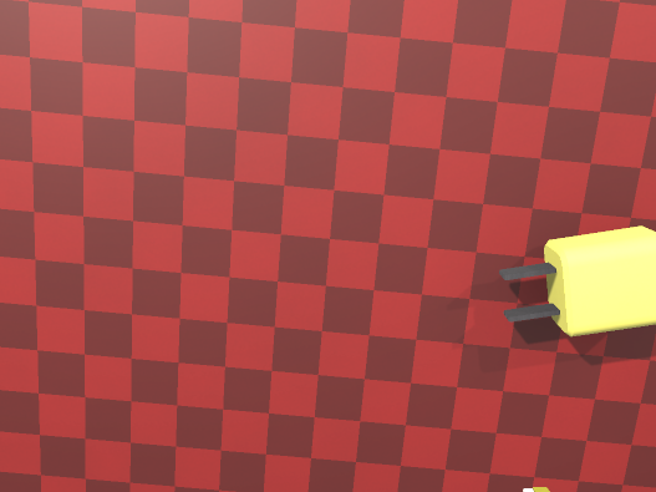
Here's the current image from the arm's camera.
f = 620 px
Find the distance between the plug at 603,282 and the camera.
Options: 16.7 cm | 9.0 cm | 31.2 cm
16.7 cm

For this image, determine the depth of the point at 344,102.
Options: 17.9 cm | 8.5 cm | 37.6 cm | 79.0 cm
17.9 cm

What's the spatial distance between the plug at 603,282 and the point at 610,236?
1.5 cm

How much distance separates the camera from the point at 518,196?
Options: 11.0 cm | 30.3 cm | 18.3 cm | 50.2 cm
18.3 cm

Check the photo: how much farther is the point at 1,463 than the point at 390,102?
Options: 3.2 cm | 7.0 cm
3.2 cm

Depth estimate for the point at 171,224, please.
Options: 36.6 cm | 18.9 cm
18.9 cm

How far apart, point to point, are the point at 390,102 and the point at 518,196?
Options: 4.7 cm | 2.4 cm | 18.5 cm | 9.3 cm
4.7 cm

